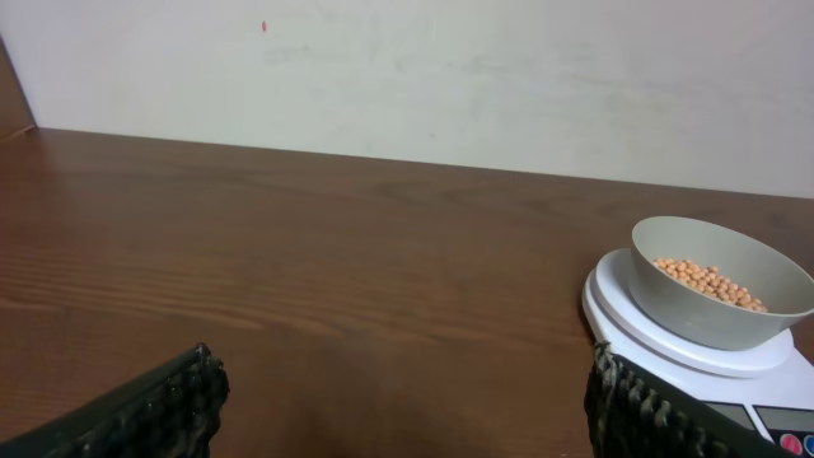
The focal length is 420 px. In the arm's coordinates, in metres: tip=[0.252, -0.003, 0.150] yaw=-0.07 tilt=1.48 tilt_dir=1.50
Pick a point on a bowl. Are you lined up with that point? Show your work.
Bowl: at (719, 325)
Going straight down, the gripper lands: below the picture
Gap right in the picture ≈ 0.206 m
Gap up in the picture ≈ 0.129 m
Picture right, in the arm's axes = (cos(yaw), sin(yaw)) = (cos(-0.07), sin(-0.07)) = (0.998, -0.070)
Picture up, in the arm's axes = (-sin(yaw), cos(yaw)) = (0.070, 0.998)
Move = gap right · picture right + gap up · picture up = 0.206 · (0.998, -0.070) + 0.129 · (0.070, 0.998) = (0.215, 0.114) m
New position = tip + move = (0.252, -0.003) + (0.215, 0.114) = (0.467, 0.111) m
Distance to move = √(0.215² + 0.114²) = 0.243 m
Lined up (within 0.02 m)? 0.243 ≥ 0.02, so no
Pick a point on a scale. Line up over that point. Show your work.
Scale: at (753, 382)
Going straight down, the gripper lands: below the picture
Gap right in the picture ≈ 0.249 m
Gap up in the picture ≈ 0.124 m
Picture right, in the arm's axes = (cos(yaw), sin(yaw)) = (cos(-0.07), sin(-0.07)) = (0.998, -0.070)
Picture up, in the arm's axes = (-sin(yaw), cos(yaw)) = (0.070, 0.998)
Move = gap right · picture right + gap up · picture up = 0.249 · (0.998, -0.070) + 0.124 · (0.070, 0.998) = (0.257, 0.106) m
New position = tip + move = (0.252, -0.003) + (0.257, 0.106) = (0.509, 0.103) m
Distance to move = √(0.257² + 0.106²) = 0.278 m
Lined up to begin with (within 0.02 m)? 0.278 ≥ 0.02, so no
